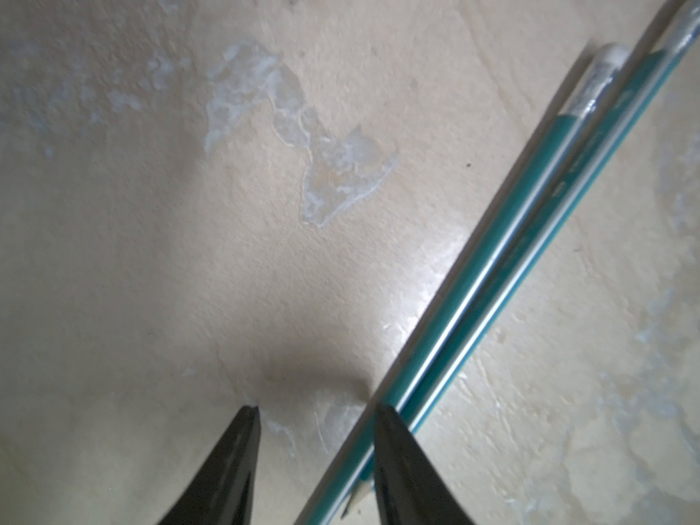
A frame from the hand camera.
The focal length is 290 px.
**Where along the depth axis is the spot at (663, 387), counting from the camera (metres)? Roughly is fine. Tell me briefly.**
Seen from the camera, the spot at (663, 387) lies at a depth of 0.11 metres.

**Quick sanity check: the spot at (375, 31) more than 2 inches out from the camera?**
Yes

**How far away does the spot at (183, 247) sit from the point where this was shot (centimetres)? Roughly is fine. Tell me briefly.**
Seen from the camera, the spot at (183, 247) lies at a depth of 8 centimetres.

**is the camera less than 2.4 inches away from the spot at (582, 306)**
No

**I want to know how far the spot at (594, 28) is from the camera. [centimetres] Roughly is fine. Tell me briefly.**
Looking through the camera, the spot at (594, 28) is about 8 centimetres away.

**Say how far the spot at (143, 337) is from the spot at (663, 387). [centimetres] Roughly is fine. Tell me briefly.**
As the crow flies, the spot at (143, 337) to the spot at (663, 387) is 17 centimetres.

